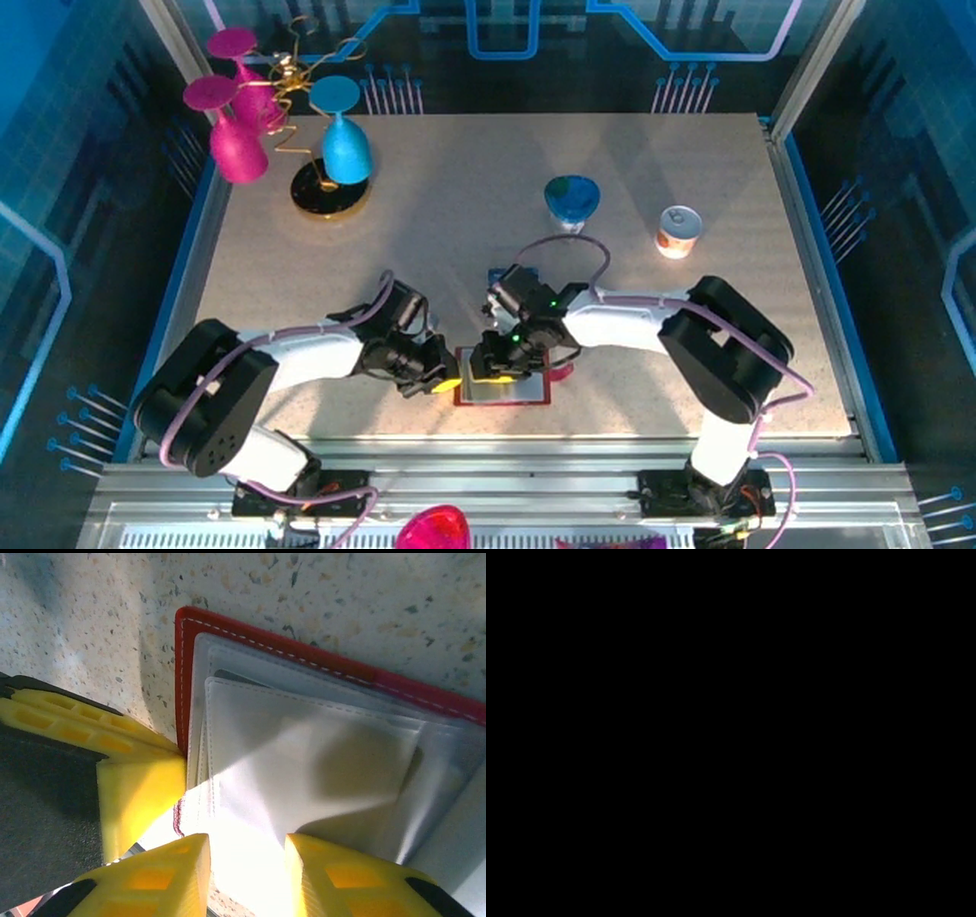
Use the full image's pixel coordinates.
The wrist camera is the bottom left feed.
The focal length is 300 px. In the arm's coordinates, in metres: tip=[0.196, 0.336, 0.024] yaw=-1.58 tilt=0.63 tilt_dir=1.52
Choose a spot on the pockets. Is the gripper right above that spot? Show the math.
Pockets: pixel (304, 758)
Going straight down, the gripper lands at: (263, 832)
Gap right in the picture ~ 0.013 m
Gap up in the picture ~ 0.032 m
Picture right, in the arm's axes = (cos(yaw), sin(yaw)) = (cos(-1.58), sin(-1.58)) = (-0.009, -1.000)
Picture up, in the arm's axes = (-sin(yaw), cos(yaw)) = (1.000, -0.009)
Move = gap right * picture right + gap up * picture up = 0.013 * (-0.009, -1.000) + 0.032 * (1.000, -0.009) = (0.032, -0.013) m
New position = tip + move = (0.196, 0.336) + (0.032, -0.013) = (0.228, 0.323) m
Length of the move = sqrt(0.032**2 + (-0.013)**2) = 0.035 m
Lined up (within 0.02 m)? 0.035 >= 0.02, so no
